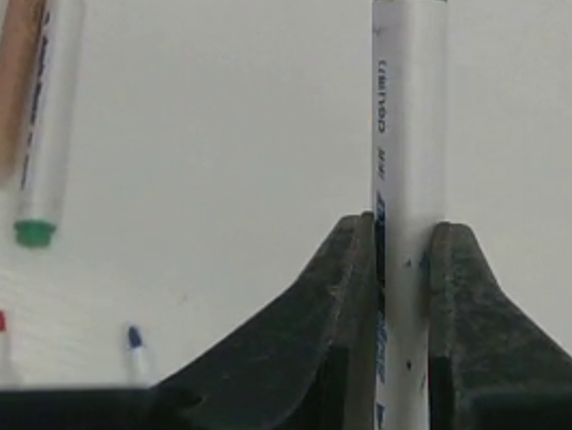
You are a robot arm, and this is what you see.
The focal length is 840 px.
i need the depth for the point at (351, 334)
9.6 cm.

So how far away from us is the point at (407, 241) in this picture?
13.7 cm.

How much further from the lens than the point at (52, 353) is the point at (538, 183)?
5.8 cm.

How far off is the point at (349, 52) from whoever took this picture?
34.1 cm.

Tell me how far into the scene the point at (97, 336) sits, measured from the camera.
29.8 cm.

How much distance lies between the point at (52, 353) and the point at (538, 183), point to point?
19.9 cm.

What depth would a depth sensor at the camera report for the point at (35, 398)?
3.7 cm.

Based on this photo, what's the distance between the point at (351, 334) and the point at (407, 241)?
4.3 cm.

